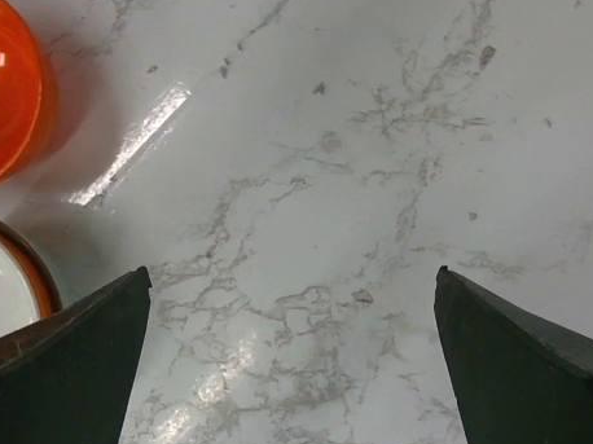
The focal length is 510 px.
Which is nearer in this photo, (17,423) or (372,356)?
(17,423)

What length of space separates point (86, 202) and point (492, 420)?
0.268 meters

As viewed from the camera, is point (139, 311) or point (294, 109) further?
point (294, 109)

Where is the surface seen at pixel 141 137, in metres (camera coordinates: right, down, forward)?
(-0.094, -0.051, 0.305)

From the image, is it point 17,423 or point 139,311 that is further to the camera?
point 139,311

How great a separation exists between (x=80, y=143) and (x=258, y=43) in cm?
12.3

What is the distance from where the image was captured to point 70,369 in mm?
99

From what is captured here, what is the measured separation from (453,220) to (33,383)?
0.858 feet

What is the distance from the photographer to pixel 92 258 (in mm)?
310

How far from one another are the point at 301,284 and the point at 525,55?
0.630 feet

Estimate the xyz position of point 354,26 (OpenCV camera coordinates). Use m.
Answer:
(0.034, -0.117, 0.300)

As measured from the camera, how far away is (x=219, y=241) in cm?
30.8

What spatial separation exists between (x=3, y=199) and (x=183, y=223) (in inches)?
4.42

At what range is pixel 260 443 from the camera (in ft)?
1.032

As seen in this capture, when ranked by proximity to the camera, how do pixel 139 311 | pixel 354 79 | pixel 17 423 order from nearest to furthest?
pixel 17 423 → pixel 139 311 → pixel 354 79

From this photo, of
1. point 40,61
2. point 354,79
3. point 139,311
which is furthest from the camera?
point 354,79

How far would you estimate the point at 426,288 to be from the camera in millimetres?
308

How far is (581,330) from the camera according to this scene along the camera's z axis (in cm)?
30.8

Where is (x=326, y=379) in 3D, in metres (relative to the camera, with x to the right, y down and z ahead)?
(0.019, 0.097, 0.312)

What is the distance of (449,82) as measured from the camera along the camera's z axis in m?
0.300

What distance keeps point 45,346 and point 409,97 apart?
0.844ft

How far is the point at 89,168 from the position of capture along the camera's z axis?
0.307 m

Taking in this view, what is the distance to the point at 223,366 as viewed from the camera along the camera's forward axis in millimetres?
312
